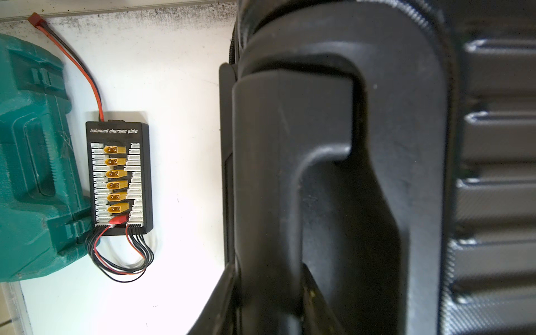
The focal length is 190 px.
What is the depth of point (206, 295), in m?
0.278
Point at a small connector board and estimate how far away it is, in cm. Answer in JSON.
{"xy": [118, 140], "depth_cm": 23.8}
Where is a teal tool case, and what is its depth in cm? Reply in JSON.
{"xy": [45, 219], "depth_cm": 19.8}
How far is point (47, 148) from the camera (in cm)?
21.0
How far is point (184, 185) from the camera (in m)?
0.264
